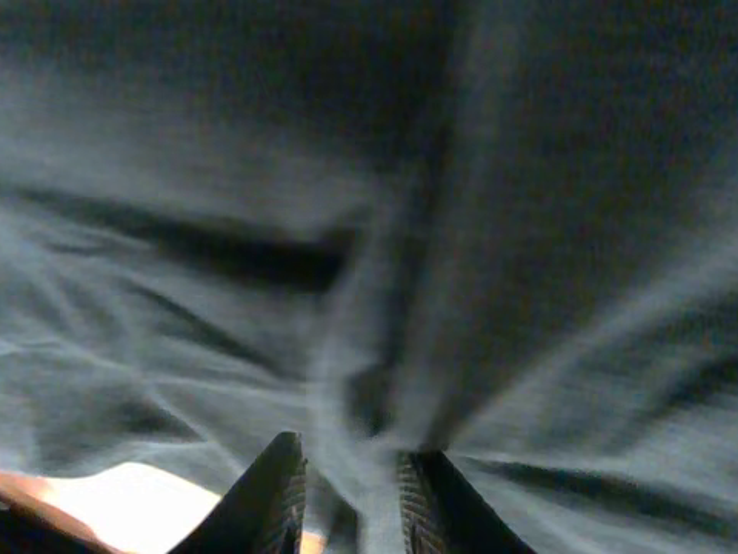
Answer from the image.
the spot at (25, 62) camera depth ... 0.07 m.
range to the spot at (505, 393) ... 0.09 m.
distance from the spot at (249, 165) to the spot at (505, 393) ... 0.06 m.
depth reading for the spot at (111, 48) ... 0.07 m.
